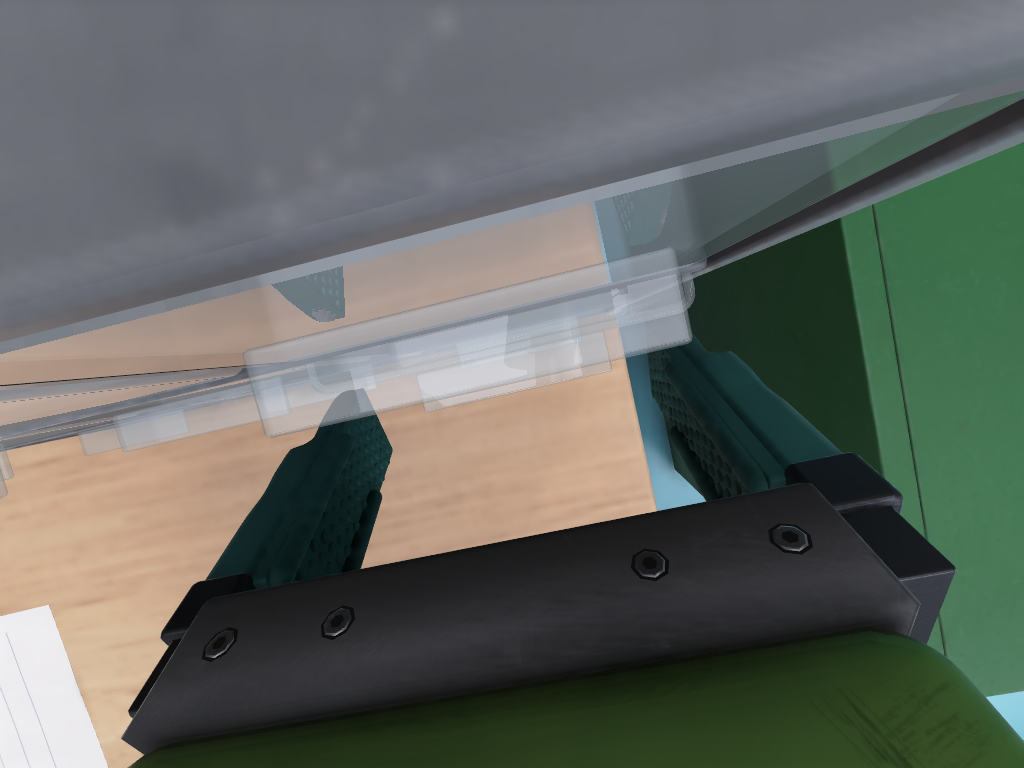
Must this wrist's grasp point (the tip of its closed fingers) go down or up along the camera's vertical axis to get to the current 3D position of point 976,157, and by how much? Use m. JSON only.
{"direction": "up", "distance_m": 0.028}

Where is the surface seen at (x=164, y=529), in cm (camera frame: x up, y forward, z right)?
(-11.7, 35.8, -28.0)

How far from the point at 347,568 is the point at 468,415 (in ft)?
0.725

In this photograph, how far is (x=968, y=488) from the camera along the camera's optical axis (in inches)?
12.38

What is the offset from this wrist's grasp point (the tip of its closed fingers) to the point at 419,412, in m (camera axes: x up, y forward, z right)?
(-0.019, 0.181, -0.069)

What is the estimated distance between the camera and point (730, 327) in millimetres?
514

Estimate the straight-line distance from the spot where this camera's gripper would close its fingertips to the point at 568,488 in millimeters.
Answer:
200

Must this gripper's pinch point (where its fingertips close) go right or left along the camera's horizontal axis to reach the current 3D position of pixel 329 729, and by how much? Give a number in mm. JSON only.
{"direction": "left", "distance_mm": 20}

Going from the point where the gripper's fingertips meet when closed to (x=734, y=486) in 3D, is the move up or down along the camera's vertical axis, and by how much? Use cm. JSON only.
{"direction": "down", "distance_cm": 1.9}

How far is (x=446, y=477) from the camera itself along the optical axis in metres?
0.338

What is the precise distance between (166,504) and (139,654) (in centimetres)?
13.4

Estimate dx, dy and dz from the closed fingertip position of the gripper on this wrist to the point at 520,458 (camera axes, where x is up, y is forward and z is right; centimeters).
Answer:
(-5.4, 18.0, 0.7)

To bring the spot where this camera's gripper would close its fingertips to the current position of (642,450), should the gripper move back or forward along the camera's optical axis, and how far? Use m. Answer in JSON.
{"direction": "forward", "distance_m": 0.174}

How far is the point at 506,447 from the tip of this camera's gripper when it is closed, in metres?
0.185

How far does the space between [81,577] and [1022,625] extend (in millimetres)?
727

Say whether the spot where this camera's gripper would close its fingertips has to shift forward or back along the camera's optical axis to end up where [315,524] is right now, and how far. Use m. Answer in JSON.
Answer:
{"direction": "back", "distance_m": 0.053}

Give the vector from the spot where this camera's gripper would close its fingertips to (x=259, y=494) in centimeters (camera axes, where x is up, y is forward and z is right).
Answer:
(-8.5, 19.6, -19.8)

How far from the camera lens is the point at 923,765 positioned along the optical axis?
3.6cm

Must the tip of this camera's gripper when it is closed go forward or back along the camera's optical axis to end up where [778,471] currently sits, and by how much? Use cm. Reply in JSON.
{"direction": "back", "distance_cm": 7.5}

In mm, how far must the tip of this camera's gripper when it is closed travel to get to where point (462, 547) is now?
230
